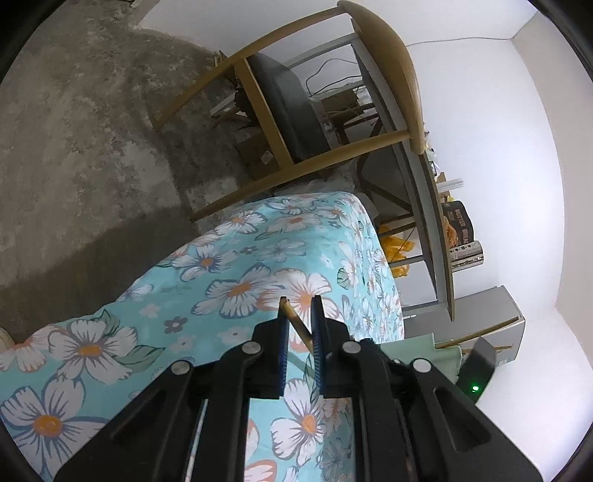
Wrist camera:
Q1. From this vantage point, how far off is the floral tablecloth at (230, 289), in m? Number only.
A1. 0.172

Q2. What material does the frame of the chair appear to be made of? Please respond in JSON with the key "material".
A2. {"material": "wood"}

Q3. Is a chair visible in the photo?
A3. Yes, a chair is visible in the photo.

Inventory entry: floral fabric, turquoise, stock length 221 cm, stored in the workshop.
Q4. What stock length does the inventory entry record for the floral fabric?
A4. The inventory entry records a stock length of 221 cm.

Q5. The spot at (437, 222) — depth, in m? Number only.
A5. 0.670

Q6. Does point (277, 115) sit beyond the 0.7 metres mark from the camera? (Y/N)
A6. N

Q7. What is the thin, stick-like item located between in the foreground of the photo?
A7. The thin, stick-like item is between the two black jaws of the gripper.

